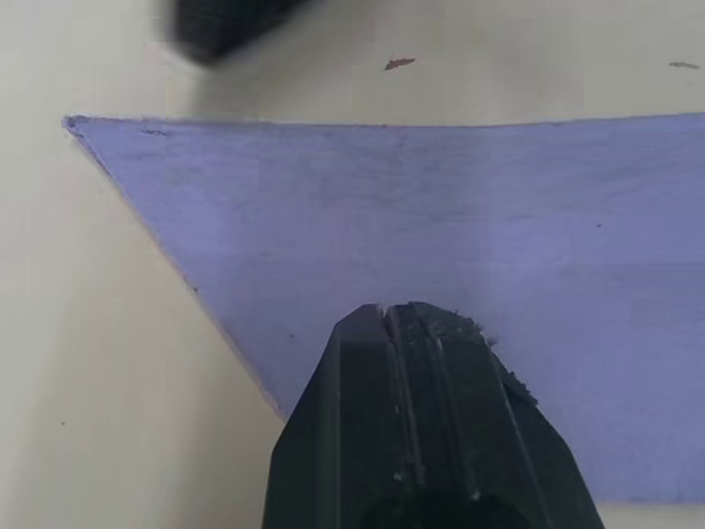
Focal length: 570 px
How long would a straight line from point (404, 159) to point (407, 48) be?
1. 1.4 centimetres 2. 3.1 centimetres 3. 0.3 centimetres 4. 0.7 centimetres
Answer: 2
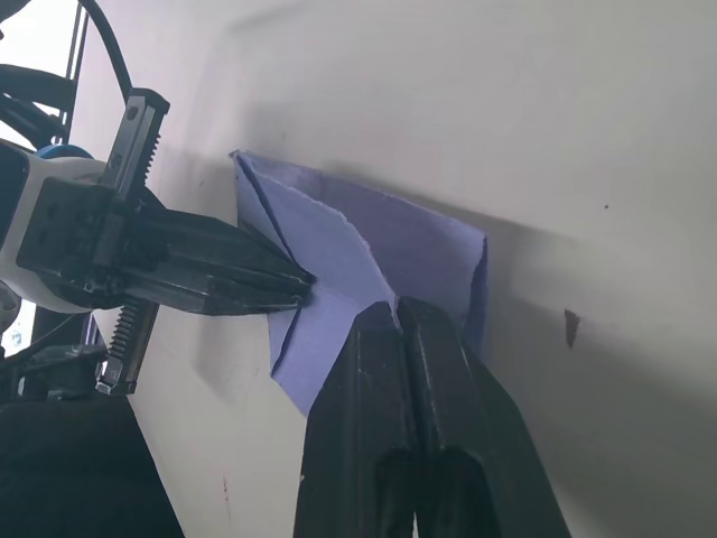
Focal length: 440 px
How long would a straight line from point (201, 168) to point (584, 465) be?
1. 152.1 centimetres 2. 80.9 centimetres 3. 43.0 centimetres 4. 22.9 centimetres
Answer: 4
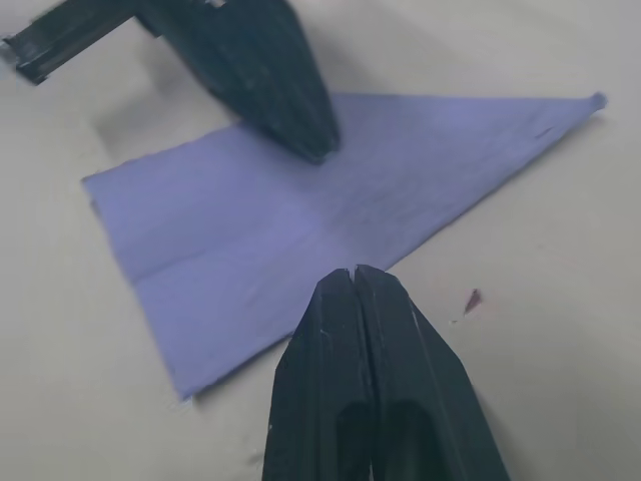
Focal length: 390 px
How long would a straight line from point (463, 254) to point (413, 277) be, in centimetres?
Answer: 1.5 centimetres
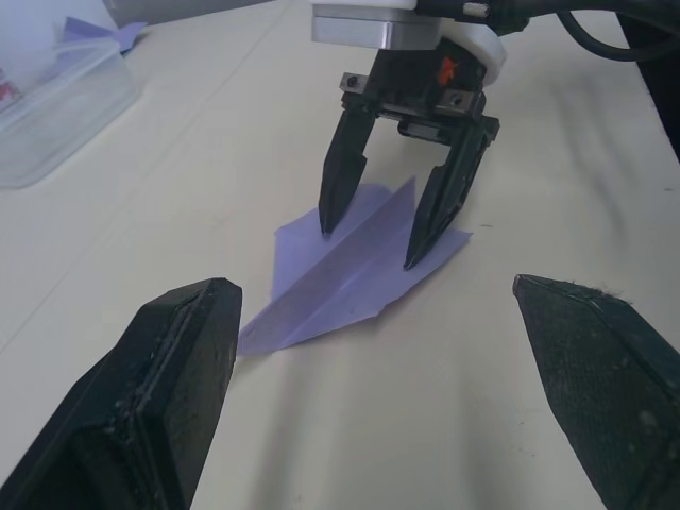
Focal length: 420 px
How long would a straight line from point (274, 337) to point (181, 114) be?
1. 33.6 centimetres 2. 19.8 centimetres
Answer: 1
